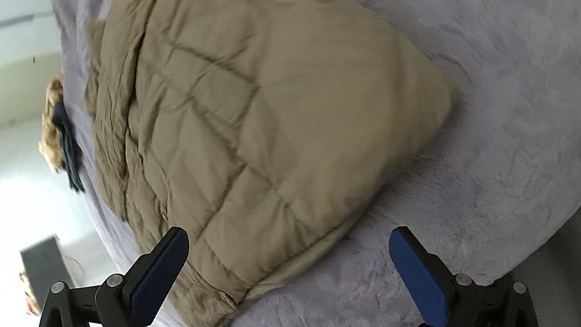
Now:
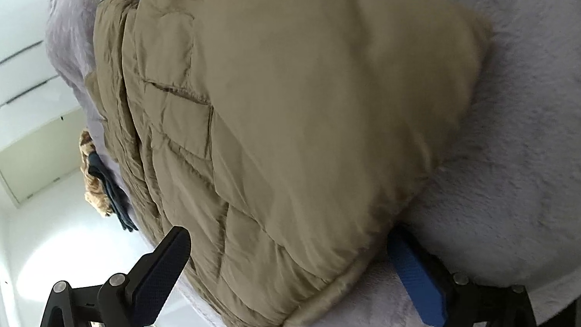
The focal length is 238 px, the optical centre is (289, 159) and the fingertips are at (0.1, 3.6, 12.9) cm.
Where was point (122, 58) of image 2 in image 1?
[151, 17]
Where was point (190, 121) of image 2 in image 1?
[231, 92]
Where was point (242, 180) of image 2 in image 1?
[272, 148]
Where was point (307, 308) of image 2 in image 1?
[291, 264]
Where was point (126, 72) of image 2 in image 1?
[150, 30]
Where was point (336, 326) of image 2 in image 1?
[303, 289]
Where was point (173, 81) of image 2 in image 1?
[224, 55]
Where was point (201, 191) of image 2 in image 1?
[221, 153]
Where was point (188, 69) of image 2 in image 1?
[242, 51]
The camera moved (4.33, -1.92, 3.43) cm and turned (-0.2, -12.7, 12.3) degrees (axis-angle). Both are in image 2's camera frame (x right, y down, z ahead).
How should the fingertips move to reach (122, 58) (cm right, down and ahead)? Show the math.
In image 1: (151, 17)
Lens distortion: large, but it has little effect on this depth
Without the rotation = (151, 17) rotated by (0.2, 12.7, -12.3) degrees = (191, 55)
Parallax in x = 191 - 122 = 69 px
Pixels from centre = 191 - 289 = -98 px
Depth = (focal length * move right - pixels from centre * move ahead) / parallax = (238 * 4.33 - (-98) * 3.43) / 69 = (1030.54 - (-336.14)) / 69 = 1366.68 / 69 = 19.8 cm
Right of the camera ~ -18.5 cm
Down from the camera ~ -11.2 cm
From the fingertips = (right, down, depth) - fingertips = (-18.5, -11.2, 19.8) - (0.1, 3.6, 12.9) = (-18.6, -14.8, 6.9) cm
Between the fingers? no
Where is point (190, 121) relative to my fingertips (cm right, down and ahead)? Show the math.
In image 1: (231, 92)
Lens distortion: small
Without the rotation = (231, 92) rotated by (0.2, 12.7, -12.3) degrees = (272, 101)
Parallax in x = 272 - 190 = 82 px
Pixels from centre = 272 - 289 = -17 px
Depth = (focal length * move right - pixels from centre * move ahead) / parallax = (238 * 4.33 - (-17) * 3.43) / 82 = (1030.54 - (-58.31)) / 82 = 1088.85 / 82 = 13.3 cm
Right of the camera ~ -6.0 cm
Down from the camera ~ -2.3 cm
From the fingertips = (right, down, depth) - fingertips = (-6.0, -2.3, 13.3) - (0.1, 3.6, 12.9) = (-6.1, -5.9, 0.4) cm
Between the fingers? no
